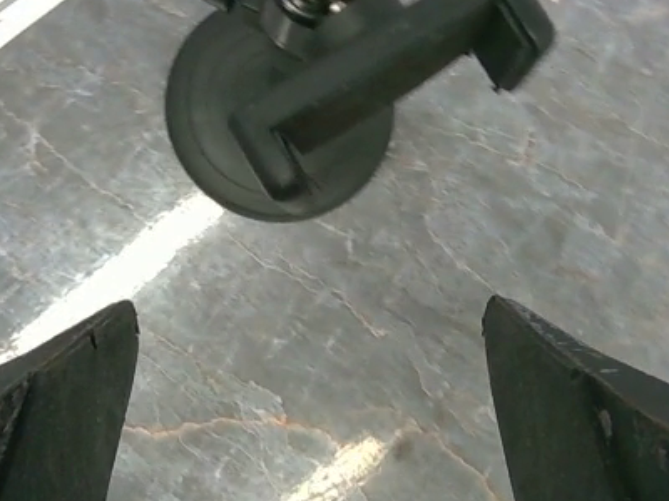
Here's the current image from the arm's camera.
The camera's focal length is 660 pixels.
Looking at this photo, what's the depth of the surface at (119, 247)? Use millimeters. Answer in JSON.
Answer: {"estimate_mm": 318}
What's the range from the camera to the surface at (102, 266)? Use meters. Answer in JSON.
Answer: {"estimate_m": 0.317}
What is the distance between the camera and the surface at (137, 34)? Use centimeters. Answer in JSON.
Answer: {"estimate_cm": 31.8}
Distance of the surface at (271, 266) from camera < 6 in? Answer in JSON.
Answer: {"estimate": false}
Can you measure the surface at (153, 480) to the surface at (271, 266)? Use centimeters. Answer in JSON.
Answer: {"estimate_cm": 12.0}
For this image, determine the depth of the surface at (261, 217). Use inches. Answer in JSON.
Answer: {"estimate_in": 12.8}
